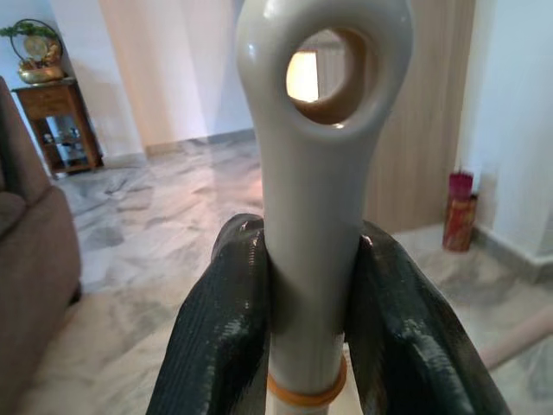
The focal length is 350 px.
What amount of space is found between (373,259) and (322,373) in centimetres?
3.9

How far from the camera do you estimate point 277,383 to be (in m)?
0.089

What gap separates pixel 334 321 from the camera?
0.083m

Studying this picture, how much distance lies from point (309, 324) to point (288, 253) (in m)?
0.020

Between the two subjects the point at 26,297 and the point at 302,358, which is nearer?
the point at 302,358

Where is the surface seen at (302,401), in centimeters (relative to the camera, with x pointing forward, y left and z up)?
(9.1, -0.6, -5.1)

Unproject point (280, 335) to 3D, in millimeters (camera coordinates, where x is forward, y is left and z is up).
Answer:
(81, 0, -30)

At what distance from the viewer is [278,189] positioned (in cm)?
6.7

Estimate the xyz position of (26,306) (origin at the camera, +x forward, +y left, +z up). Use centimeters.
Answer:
(90.2, 65.4, -25.8)

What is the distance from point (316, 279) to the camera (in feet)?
0.237

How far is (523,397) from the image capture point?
857 mm

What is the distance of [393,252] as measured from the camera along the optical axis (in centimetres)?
7.4

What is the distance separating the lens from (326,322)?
0.265ft

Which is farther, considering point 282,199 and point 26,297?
point 26,297

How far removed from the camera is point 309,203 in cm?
6.4

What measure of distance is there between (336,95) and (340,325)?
0.054 m

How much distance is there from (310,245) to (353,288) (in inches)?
0.80

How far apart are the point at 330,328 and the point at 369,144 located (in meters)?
0.045

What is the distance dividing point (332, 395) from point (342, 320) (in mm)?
27

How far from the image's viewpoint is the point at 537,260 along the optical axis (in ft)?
3.546
